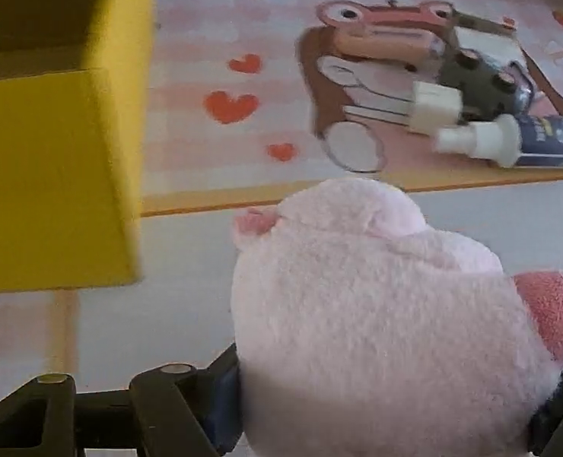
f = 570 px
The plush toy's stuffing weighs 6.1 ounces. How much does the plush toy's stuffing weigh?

6.1 ounces

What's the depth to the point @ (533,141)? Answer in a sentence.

Measured from the camera, the point @ (533,141) is 30.7 cm away.

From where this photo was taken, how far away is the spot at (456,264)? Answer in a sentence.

The spot at (456,264) is at a depth of 10.7 cm.

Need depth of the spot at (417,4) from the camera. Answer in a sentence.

Looking through the camera, the spot at (417,4) is about 46.1 cm away.

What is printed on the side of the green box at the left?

The box is yellow, with no visible print.

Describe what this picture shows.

A gripper holds a soft pale pink plush toy over a table with a patterned cloth, with a yellow box on the left and several small items at the top right.

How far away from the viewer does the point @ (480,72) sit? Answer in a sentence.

The range from the camera to the point @ (480,72) is 33.3 cm.

